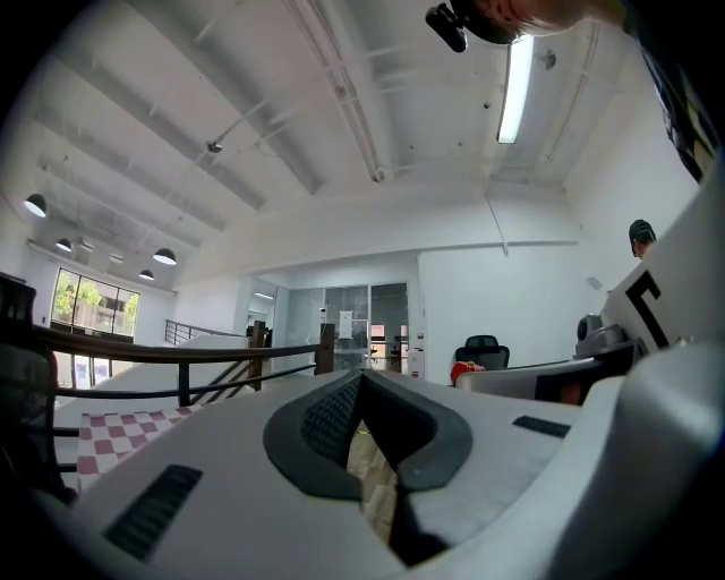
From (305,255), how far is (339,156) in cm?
148.1

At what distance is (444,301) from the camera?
1607 mm

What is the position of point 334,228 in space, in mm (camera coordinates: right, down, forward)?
(-354, -811, 2211)

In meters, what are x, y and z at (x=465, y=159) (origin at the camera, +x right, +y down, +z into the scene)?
(1.366, -1.701, 1.716)

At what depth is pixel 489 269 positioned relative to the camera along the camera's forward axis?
1530 millimetres

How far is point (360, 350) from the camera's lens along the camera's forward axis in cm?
362.4

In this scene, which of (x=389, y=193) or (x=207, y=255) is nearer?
(x=389, y=193)

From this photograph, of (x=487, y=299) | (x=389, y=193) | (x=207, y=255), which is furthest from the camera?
(x=207, y=255)

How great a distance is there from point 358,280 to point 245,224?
2.711 metres

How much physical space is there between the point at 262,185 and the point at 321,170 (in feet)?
3.794

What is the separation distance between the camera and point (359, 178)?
2378 mm

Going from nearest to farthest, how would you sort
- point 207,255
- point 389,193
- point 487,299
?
point 487,299, point 389,193, point 207,255

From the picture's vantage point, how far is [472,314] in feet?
4.903

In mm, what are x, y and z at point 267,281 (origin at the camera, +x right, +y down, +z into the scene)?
(-2167, -157, 3681)

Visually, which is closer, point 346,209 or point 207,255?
point 346,209

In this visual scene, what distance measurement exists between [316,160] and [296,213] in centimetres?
89.1

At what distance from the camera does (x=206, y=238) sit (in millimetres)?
3539

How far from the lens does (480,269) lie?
5.122 ft

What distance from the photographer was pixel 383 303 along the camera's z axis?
4445 mm

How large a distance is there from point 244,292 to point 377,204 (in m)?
3.001

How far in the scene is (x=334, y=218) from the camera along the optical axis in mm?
2262

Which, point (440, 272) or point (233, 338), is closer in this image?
point (440, 272)

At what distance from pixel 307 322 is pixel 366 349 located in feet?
5.303
